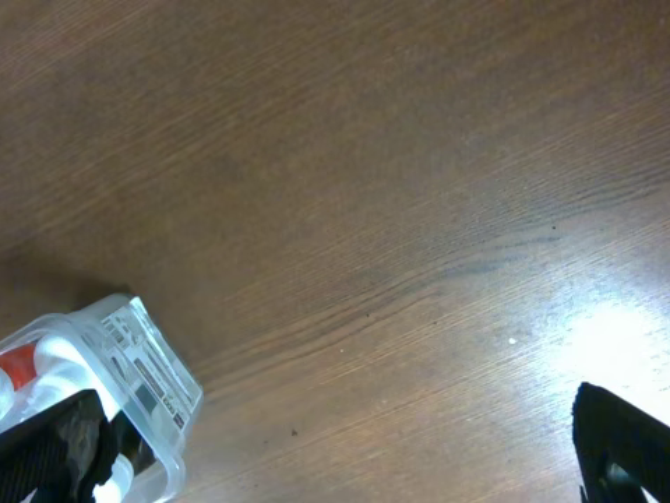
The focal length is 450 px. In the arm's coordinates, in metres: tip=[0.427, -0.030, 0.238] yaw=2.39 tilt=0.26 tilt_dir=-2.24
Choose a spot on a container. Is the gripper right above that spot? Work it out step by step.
Container: pixel (101, 343)
Where the gripper would land: (331, 240)
Error right in the image ≈ -0.136 m
Error up in the image ≈ -0.051 m
Image right, in the arm's axes = (cos(yaw), sin(yaw)) = (cos(2.39), sin(2.39)) = (-0.731, 0.683)
Image up, in the arm's axes = (-sin(yaw), cos(yaw)) = (-0.683, -0.731)
Move = error right × image right + error up × image up = -0.136 × (-0.731, 0.683) + (-0.051) × (-0.683, -0.731) = (0.134, -0.056) m
Target = tip + move = (0.427, -0.030) + (0.134, -0.056) = (0.561, -0.086) m
Length of the move = √(0.134² + (-0.056)²) = 0.145 m
Lined up (within 0.02 m)? 0.145 ≥ 0.02, so no
